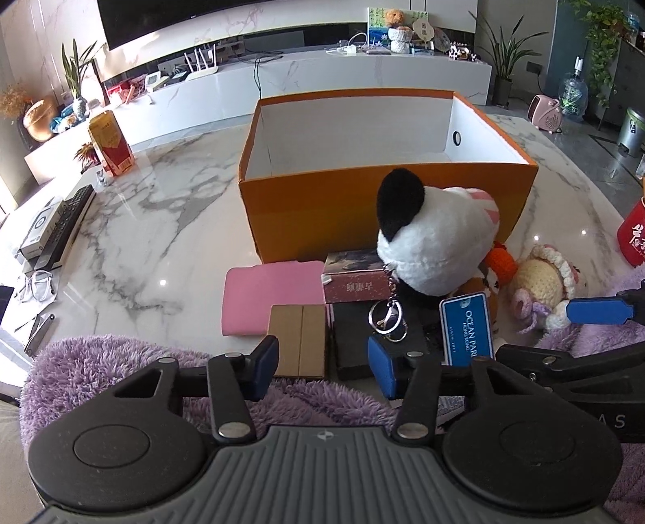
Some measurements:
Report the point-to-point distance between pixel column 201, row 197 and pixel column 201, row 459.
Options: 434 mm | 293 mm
434 mm
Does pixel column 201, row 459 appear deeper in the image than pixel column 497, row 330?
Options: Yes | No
No
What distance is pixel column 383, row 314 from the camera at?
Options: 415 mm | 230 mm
230 mm
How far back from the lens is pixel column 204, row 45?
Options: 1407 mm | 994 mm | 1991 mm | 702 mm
1407 mm
